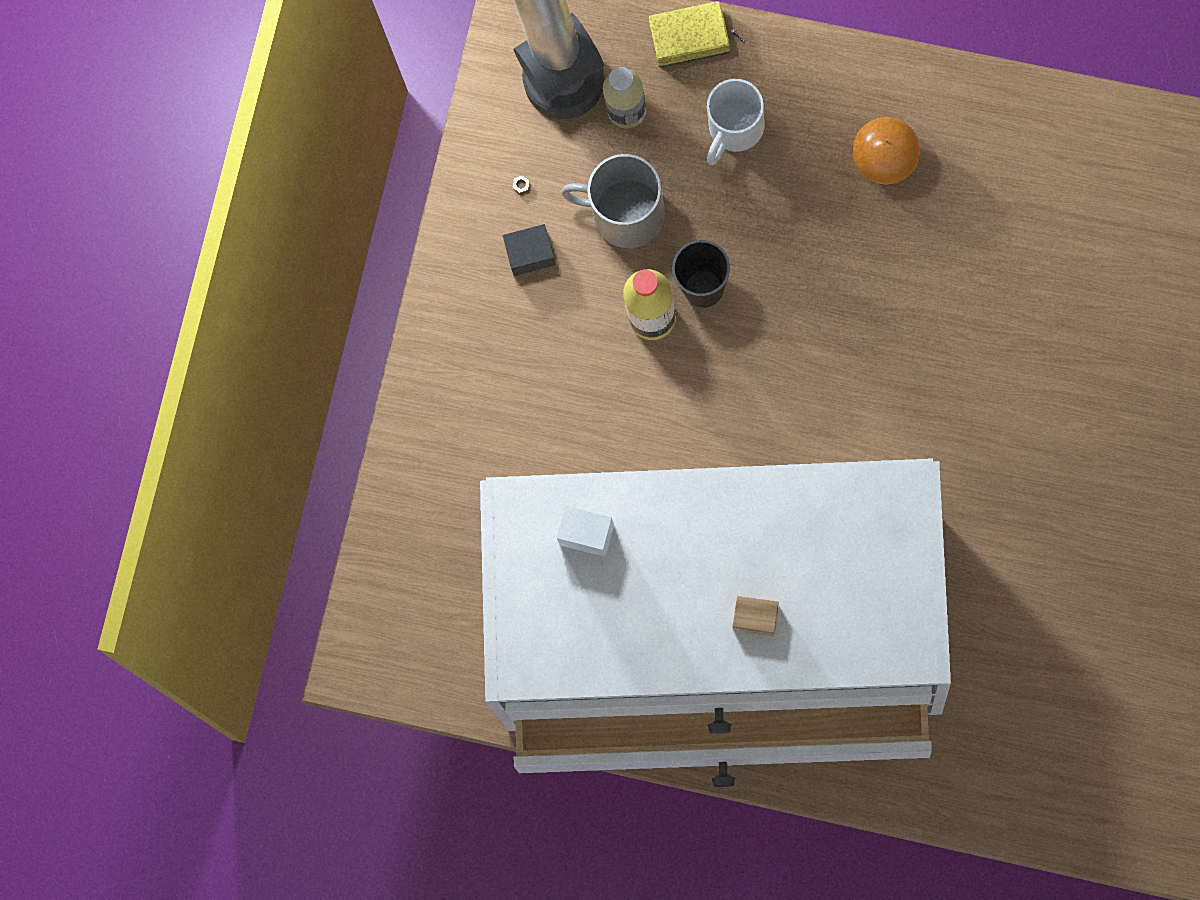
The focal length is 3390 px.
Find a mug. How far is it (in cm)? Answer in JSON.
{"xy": [734, 117], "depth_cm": 428.8}
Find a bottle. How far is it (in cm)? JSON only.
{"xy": [649, 304], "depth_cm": 409.9}
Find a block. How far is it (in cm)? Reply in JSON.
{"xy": [755, 616], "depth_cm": 384.2}
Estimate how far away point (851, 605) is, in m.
3.866
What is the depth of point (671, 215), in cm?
427.2
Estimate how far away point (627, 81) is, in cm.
417.6
